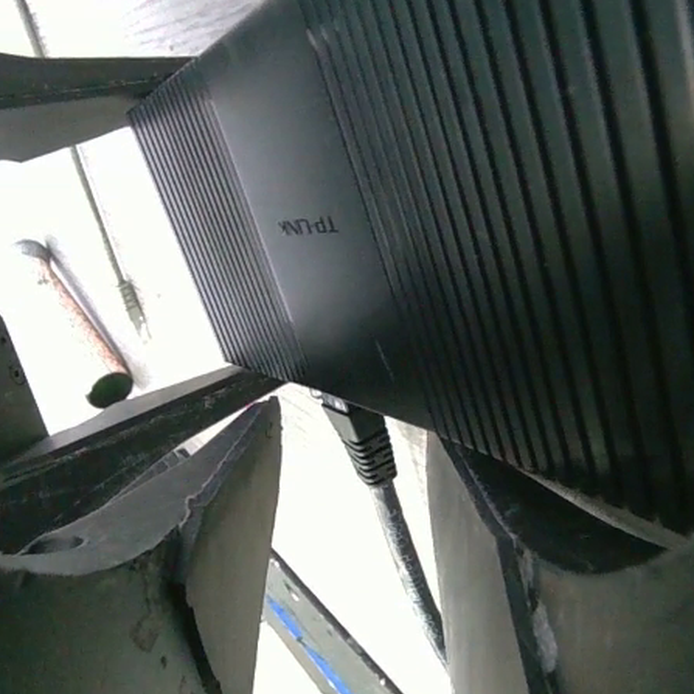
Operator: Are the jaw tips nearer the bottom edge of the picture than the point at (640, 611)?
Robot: No.
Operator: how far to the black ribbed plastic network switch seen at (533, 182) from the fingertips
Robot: 94 mm, roughly.
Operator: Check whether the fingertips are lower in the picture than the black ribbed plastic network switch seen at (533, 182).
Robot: Yes.
